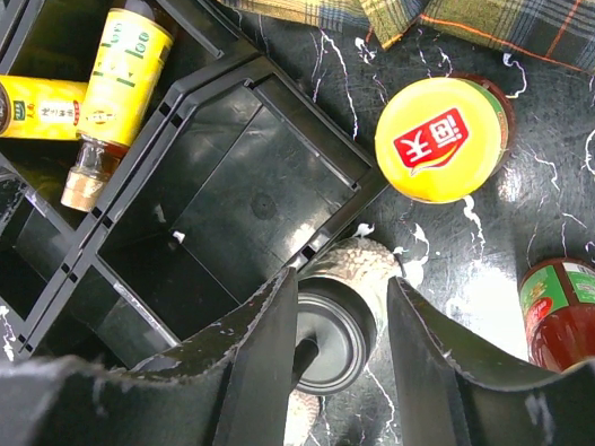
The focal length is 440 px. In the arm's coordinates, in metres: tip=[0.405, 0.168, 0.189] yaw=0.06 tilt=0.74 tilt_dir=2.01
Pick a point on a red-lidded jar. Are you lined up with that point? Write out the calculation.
Red-lidded jar: pixel (576, 321)
Going straight down, the gripper lands at: (419, 211)
Offset right in the image ≈ 0.090 m
Offset up in the image ≈ -0.036 m
Image right, in the arm's axes = (cos(yaw), sin(yaw)) = (cos(0.06), sin(0.06)) = (0.998, 0.060)
Image up, in the arm's axes = (-sin(yaw), cos(yaw)) = (-0.060, 0.998)
Move = offset right × image right + offset up × image up = 0.090 × (0.998, 0.060) + (-0.036) × (-0.060, 0.998) = (0.092, -0.031) m
Target = tip + move = (0.405, 0.168) + (0.092, -0.031) = (0.497, 0.137) m
Distance to move = √(0.092² + (-0.031)²) = 0.097 m
Lined up (within 0.02 m)? 0.097 ≥ 0.02, so no
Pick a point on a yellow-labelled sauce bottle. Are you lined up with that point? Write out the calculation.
Yellow-labelled sauce bottle: pixel (139, 33)
Going straight down, the gripper lands at: (419, 211)
Offset right in the image ≈ -0.182 m
Offset up in the image ≈ 0.121 m
Image right, in the arm's axes = (cos(yaw), sin(yaw)) = (cos(0.06), sin(0.06)) = (0.998, 0.060)
Image up, in the arm's axes = (-sin(yaw), cos(yaw)) = (-0.060, 0.998)
Move = offset right × image right + offset up × image up = -0.182 × (0.998, 0.060) + 0.121 × (-0.060, 0.998) = (-0.189, 0.110) m
Target = tip + move = (0.405, 0.168) + (-0.189, 0.110) = (0.216, 0.278) m
Distance to move = √((-0.189)² + 0.110²) = 0.219 m
Lined up (within 0.02 m)? 0.219 ≥ 0.02, so no
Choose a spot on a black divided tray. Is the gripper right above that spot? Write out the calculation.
Black divided tray: pixel (237, 182)
Going straight down, the gripper lands at: (419, 211)
Offset right in the image ≈ -0.141 m
Offset up in the image ≈ 0.017 m
Image right, in the arm's axes = (cos(yaw), sin(yaw)) = (cos(0.06), sin(0.06)) = (0.998, 0.060)
Image up, in the arm's axes = (-sin(yaw), cos(yaw)) = (-0.060, 0.998)
Move = offset right × image right + offset up × image up = -0.141 × (0.998, 0.060) + 0.017 × (-0.060, 0.998) = (-0.142, 0.009) m
Target = tip + move = (0.405, 0.168) + (-0.142, 0.009) = (0.263, 0.177) m
Distance to move = √((-0.142)² + 0.009²) = 0.142 m
Lined up (within 0.02 m)? 0.142 ≥ 0.02, so no
